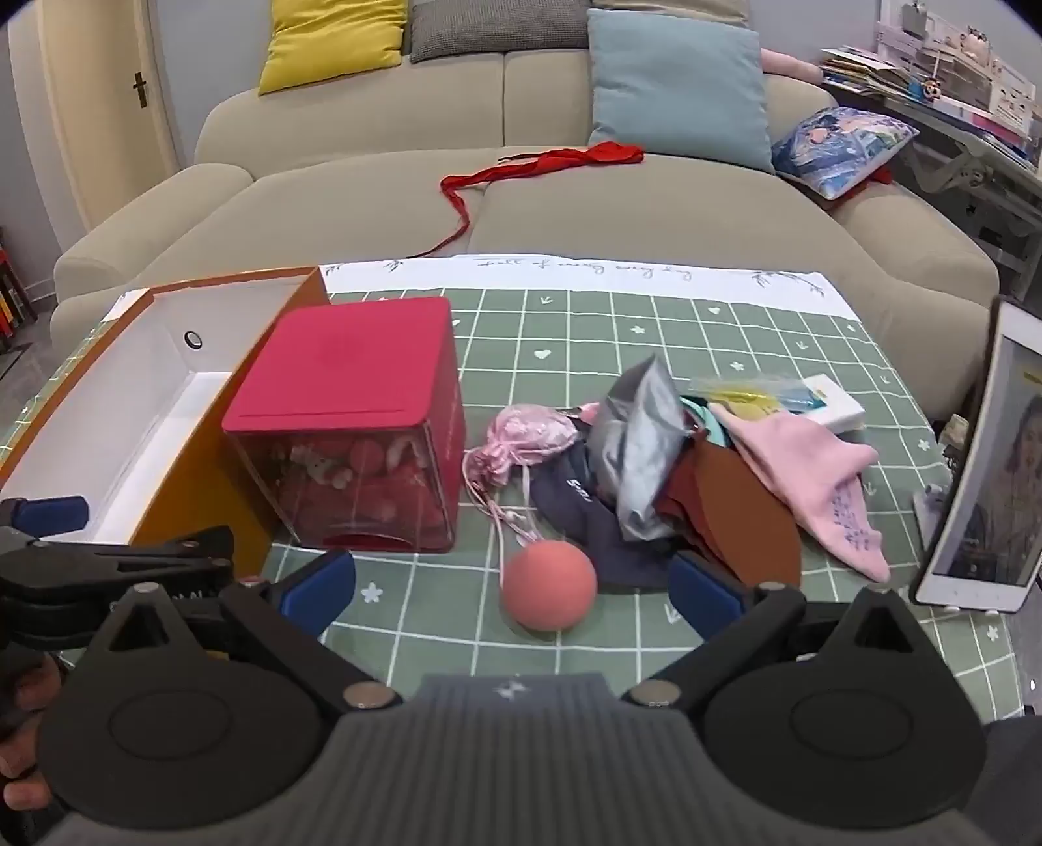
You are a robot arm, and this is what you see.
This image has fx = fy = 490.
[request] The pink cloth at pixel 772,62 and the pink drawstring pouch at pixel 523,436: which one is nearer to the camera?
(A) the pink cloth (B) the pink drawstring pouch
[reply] (B)
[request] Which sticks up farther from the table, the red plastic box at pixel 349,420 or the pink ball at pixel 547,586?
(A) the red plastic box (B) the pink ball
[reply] (A)
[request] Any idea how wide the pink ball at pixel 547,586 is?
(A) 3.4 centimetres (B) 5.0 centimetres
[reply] (B)
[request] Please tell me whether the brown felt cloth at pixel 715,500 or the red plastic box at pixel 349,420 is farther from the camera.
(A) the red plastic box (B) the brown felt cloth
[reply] (B)
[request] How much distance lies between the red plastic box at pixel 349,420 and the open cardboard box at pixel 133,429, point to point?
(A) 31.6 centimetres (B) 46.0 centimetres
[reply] (A)
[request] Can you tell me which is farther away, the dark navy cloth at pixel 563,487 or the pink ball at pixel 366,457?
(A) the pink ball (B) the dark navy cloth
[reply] (B)
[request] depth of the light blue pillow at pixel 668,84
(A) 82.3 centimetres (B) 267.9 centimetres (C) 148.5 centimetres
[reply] (A)
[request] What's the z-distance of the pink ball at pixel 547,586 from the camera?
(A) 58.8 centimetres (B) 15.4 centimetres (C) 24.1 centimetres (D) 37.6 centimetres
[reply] (C)
